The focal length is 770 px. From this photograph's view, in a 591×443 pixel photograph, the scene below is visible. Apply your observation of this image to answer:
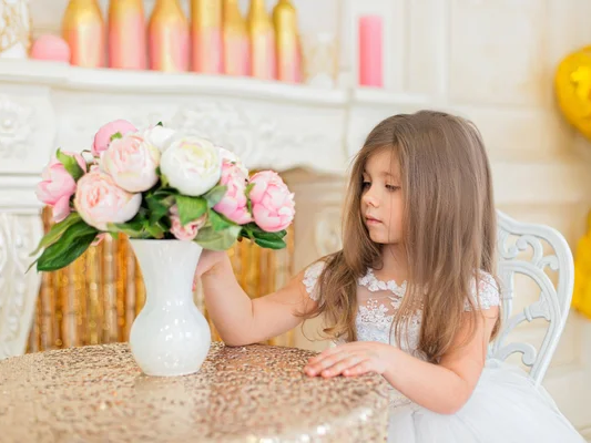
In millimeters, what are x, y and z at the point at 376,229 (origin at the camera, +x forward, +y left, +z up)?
(1562, -164, -17)

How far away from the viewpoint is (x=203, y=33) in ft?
7.16

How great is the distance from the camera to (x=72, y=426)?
3.10 feet

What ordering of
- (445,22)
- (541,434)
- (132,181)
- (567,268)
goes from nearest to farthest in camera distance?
(132,181)
(541,434)
(567,268)
(445,22)

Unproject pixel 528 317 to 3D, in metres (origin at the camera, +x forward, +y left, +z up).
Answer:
(1.81, -0.55, -0.22)

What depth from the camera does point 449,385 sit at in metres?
1.32

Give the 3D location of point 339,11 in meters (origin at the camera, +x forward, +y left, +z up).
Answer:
(2.53, -0.14, 0.69)

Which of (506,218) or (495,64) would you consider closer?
(506,218)

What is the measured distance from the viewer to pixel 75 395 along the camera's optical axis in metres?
1.08

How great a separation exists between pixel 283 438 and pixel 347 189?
867 mm

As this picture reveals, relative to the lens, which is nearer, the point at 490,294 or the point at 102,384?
the point at 102,384

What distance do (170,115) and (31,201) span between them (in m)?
0.42

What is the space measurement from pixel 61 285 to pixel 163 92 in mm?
655

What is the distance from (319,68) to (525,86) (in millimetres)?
963

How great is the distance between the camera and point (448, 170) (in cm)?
156

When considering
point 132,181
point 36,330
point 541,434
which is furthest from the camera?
point 36,330

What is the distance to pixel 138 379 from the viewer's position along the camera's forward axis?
3.84 ft

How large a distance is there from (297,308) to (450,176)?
0.43 m

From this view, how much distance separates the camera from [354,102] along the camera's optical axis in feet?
7.74

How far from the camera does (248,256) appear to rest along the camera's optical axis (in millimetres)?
2628

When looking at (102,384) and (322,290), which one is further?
(322,290)

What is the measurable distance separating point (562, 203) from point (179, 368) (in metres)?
2.19

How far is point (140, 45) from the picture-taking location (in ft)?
6.83
